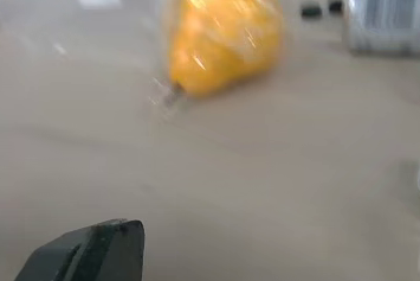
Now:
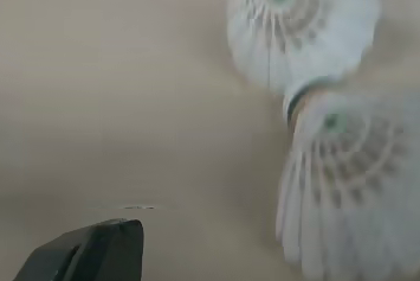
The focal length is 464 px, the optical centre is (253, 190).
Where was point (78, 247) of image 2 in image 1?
on the gripper
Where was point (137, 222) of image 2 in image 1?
on the gripper
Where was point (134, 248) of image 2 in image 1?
on the gripper
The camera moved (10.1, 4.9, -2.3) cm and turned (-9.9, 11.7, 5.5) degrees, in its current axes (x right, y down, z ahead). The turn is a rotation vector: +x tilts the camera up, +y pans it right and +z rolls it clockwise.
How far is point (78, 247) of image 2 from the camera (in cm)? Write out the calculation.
In image 1: it moves with the camera, so can't triangulate
Depth ≈ 7.4 cm
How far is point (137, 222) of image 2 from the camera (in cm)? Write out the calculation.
In image 1: it moves with the camera, so can't triangulate
Depth ≈ 9.8 cm
